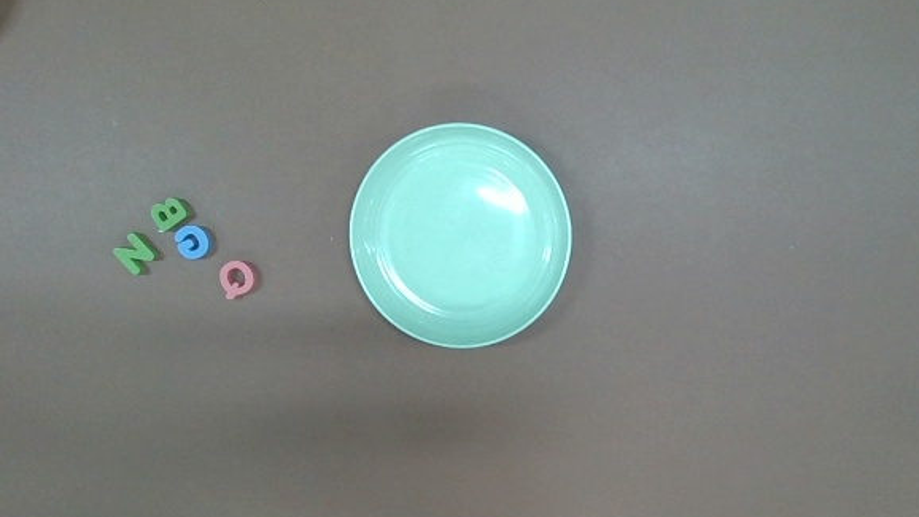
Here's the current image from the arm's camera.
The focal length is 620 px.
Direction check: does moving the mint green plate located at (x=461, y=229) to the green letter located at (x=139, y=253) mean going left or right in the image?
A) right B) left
B
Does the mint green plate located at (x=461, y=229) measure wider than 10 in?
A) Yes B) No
B
